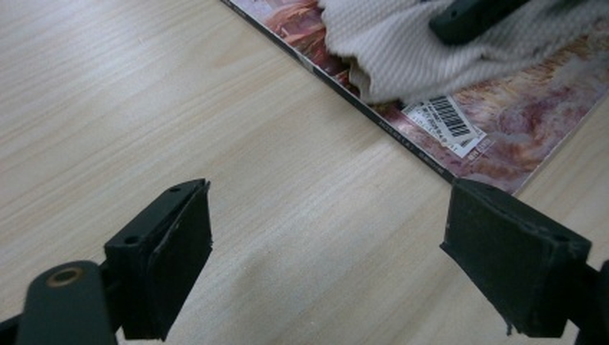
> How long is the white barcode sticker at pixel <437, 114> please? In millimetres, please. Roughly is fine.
31
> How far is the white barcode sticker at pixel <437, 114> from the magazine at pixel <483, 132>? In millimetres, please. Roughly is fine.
22
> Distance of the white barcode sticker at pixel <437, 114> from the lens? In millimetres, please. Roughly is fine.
150
